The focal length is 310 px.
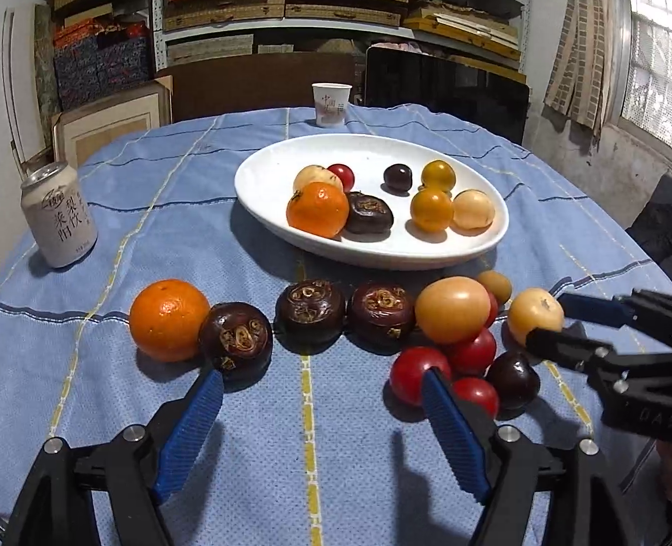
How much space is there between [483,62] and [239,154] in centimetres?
154.0

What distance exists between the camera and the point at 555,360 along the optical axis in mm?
129

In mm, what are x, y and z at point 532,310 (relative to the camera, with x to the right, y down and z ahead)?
(124, 21, 165)

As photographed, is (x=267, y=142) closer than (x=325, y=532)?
No

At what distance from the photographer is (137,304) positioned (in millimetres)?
134

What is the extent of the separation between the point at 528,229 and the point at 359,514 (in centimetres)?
30.8

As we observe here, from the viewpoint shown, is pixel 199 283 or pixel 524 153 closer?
pixel 199 283

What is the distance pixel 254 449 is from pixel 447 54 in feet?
5.96

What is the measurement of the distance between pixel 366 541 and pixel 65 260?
0.31 m

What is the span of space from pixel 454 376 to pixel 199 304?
0.14 m

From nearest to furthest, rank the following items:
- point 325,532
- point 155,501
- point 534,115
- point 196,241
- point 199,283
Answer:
point 155,501
point 325,532
point 199,283
point 196,241
point 534,115

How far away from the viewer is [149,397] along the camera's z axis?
5.15 inches

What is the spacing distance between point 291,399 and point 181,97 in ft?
4.62

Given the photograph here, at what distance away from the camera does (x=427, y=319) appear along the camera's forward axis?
14.8 cm

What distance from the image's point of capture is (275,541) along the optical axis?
0.09 m

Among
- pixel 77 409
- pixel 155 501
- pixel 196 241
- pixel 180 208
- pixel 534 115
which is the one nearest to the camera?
pixel 155 501

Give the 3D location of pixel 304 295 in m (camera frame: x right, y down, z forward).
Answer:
(-0.018, 0.012, 0.172)

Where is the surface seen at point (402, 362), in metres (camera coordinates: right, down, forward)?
(0.032, 0.042, 0.141)

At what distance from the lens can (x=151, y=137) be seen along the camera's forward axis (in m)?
0.50

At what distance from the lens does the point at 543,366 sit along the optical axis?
0.16 m

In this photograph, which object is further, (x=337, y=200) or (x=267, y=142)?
(x=267, y=142)

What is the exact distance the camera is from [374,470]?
118 mm

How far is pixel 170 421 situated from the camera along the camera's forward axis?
73 mm
